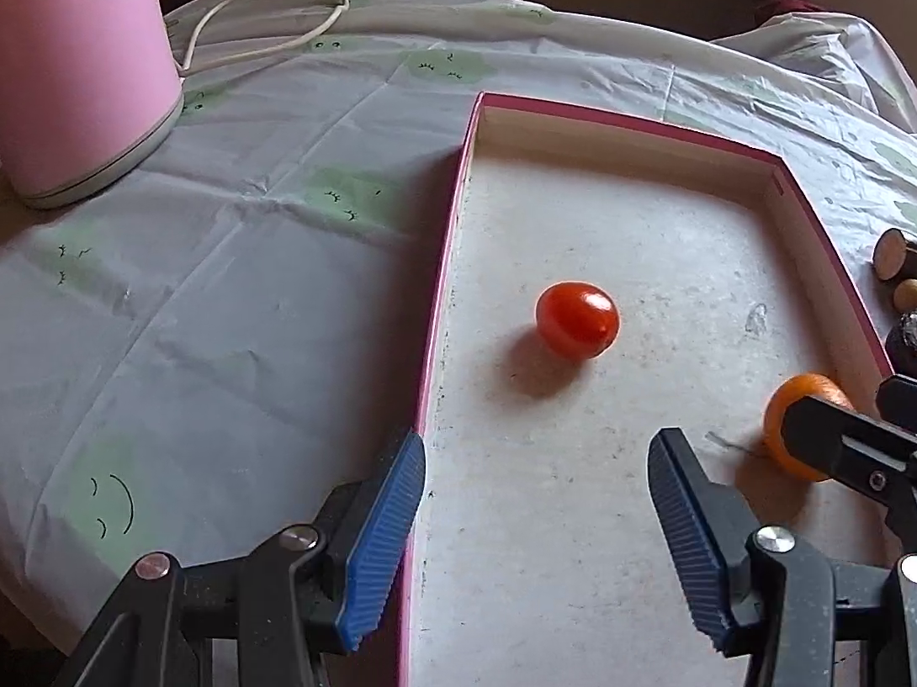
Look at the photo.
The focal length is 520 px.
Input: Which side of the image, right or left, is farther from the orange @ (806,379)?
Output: left
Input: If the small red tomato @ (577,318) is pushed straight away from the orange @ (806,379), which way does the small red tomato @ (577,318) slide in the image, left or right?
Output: left
